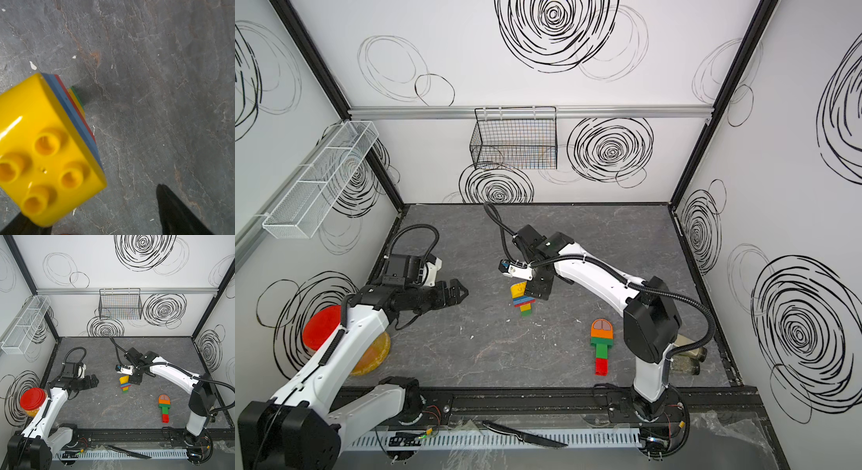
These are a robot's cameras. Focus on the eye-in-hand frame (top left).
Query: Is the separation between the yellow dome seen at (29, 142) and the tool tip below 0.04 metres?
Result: Nope
